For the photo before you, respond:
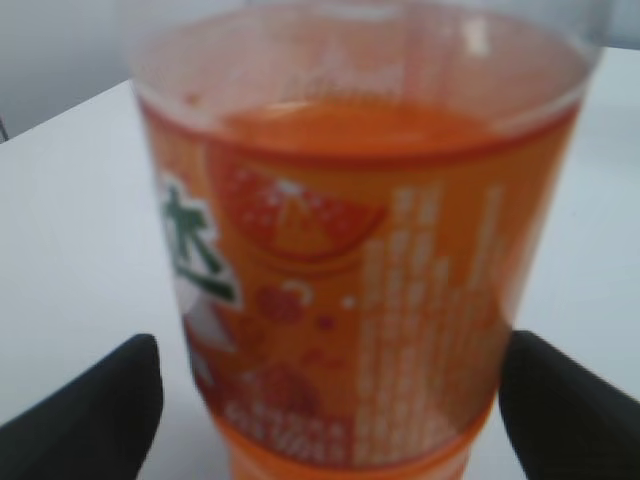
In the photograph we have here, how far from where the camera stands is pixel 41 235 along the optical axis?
287mm

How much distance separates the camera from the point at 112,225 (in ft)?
0.962

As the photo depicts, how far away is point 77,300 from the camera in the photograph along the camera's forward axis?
24.4 cm

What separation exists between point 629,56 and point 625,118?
0.144m

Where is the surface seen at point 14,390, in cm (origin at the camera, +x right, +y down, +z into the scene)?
(-12.6, 6.9, 20.4)

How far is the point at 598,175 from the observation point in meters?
0.315

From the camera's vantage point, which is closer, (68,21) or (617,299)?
(617,299)

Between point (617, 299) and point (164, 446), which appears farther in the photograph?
point (617, 299)

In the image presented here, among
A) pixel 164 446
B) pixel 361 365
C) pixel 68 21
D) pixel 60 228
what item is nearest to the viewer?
pixel 361 365

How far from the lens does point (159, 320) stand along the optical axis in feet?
0.762

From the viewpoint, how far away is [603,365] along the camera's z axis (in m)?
0.203

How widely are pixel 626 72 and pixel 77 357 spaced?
0.484m

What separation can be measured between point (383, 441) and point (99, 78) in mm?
605

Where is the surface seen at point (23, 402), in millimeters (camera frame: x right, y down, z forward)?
(-119, 72, 199)

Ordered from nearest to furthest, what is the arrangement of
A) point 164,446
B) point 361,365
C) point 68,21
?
point 361,365
point 164,446
point 68,21

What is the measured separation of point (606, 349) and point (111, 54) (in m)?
0.582

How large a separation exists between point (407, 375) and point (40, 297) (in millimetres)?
238

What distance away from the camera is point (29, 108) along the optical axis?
19.91 inches

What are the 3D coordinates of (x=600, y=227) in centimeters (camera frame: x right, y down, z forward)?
(15.5, 0.2, 27.4)

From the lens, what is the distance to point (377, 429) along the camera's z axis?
0.223ft

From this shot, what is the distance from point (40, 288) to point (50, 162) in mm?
138

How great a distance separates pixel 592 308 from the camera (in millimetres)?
228

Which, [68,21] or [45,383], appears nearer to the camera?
[45,383]
